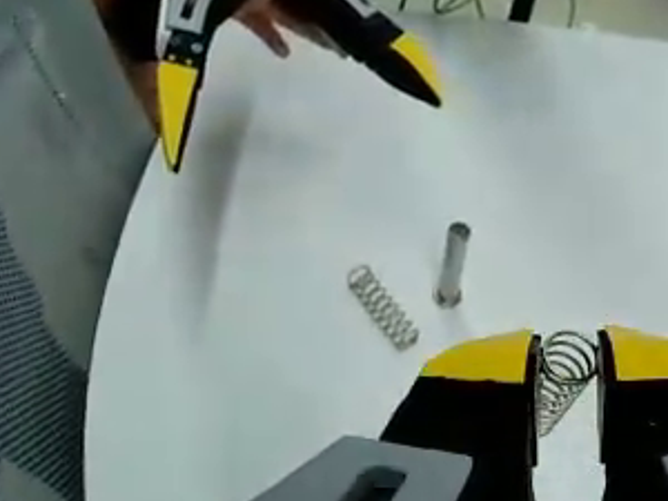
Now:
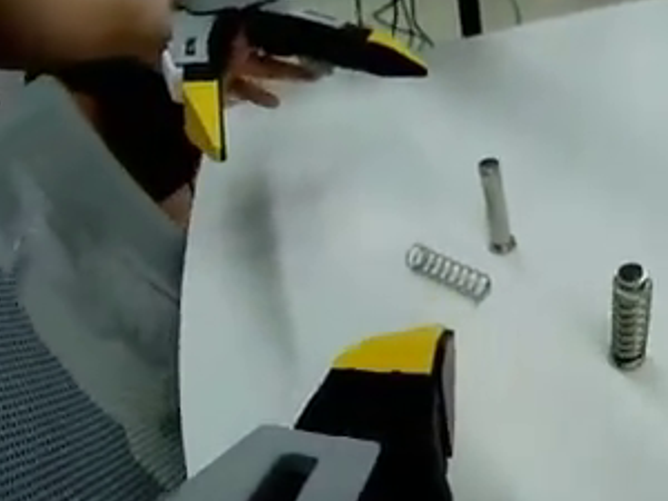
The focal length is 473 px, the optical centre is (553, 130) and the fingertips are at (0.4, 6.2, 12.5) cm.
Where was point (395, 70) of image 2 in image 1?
[406, 87]
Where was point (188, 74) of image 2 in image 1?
[173, 42]
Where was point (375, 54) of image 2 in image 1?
[392, 63]
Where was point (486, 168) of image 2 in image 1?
[456, 231]
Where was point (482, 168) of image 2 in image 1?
[452, 229]
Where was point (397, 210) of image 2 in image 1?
[360, 218]
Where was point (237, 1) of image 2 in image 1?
out of view
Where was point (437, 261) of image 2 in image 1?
[376, 293]
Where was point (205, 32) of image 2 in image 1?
out of view
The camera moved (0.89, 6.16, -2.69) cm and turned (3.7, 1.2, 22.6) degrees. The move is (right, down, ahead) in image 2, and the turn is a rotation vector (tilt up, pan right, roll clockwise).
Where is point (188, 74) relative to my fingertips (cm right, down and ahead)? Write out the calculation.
Same point in image 1: (173, 42)
Lens distortion: too large to triangulate
Estimated depth ≈ 19.5 cm
Right of the camera ≈ -19.4 cm
Down from the camera ≈ -3.0 cm
From the fingertips = (right, down, depth) - fingertips = (-19.4, -3.0, 19.5) - (0.4, 6.2, 12.5) = (-19.8, -9.2, 7.0) cm
Would the fingertips close on that exact spot? no
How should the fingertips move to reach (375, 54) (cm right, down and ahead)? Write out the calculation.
Same point in image 1: (392, 63)
Lens distortion: small
Without the rotation = (392, 63) rotated by (-3.7, -1.2, -22.6) degrees = (374, 162)
Parallax in y = 162 - 54 = 108 px
Pixels from centre = 162 - 130 = 32 px
Depth = (focal length * move down - pixels from centre * move ahead) / parallax = (473 * 6.16 - 32 * (-2.69)) / 108 = (2913.68 - (-86.08)) / 108 = 2999.76 / 108 = 27.8 cm
Right of the camera ≈ -11.1 cm
Down from the camera ≈ -4.7 cm
From the fingertips = (right, down, depth) - fingertips = (-11.1, -4.7, 27.8) - (0.4, 6.2, 12.5) = (-11.5, -10.9, 15.3) cm
Would the fingertips close on that exact spot? no
